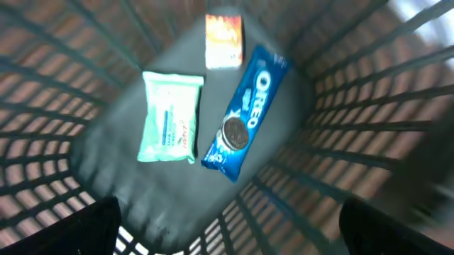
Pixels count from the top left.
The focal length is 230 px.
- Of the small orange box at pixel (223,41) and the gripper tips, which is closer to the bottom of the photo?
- the gripper tips
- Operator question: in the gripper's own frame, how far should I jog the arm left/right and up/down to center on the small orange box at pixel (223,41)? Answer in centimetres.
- left 0.8 centimetres; up 3.6 centimetres
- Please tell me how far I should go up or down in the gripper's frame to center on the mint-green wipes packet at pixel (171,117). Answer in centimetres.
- down 6.1 centimetres
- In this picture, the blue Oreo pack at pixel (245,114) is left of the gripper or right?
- right
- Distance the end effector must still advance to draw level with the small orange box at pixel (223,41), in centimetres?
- 30.4 centimetres
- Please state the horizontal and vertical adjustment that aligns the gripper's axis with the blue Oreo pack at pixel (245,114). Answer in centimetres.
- right 2.5 centimetres; down 6.2 centimetres
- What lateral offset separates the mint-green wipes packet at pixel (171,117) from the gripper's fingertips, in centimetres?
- left 8.3 centimetres
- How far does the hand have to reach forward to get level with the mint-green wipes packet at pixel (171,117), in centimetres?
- 23.7 centimetres
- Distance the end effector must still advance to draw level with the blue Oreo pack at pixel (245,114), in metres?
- 0.250 metres
